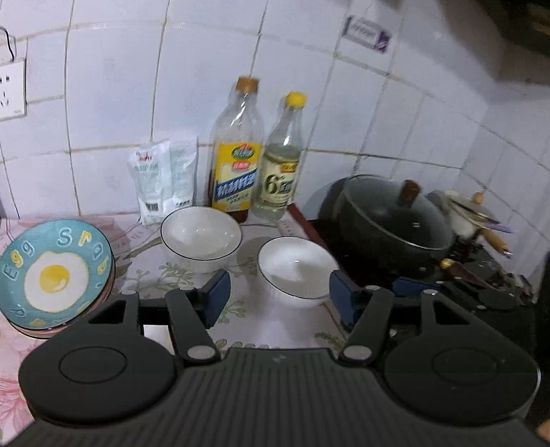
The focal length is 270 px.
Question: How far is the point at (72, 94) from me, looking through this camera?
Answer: 28.2 cm, roughly.

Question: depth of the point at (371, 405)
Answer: 4.3 cm or so.

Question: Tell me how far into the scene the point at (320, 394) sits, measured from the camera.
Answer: It's 4.8 cm away.

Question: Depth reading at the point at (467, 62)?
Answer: About 52.7 cm.

